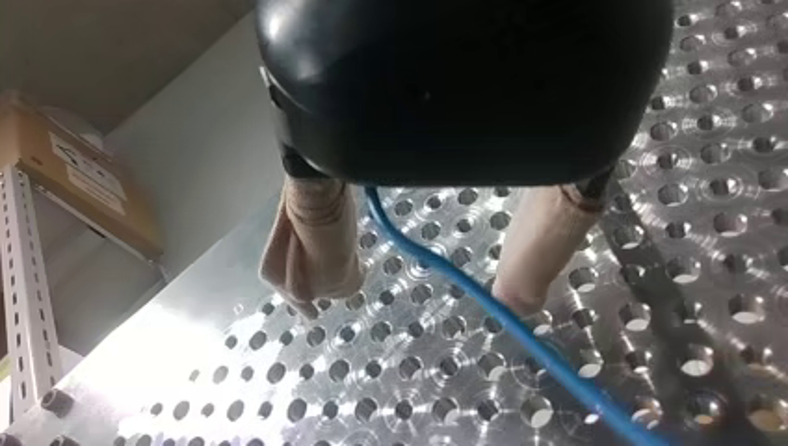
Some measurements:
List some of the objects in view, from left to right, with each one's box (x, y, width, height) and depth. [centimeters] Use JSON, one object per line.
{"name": "brown cardboard box", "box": [0, 93, 162, 167], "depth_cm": 136.0}
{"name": "white metal shelf rack", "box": [0, 165, 162, 255], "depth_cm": 72.1}
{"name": "blue cable", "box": [364, 186, 303, 260], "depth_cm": 16.0}

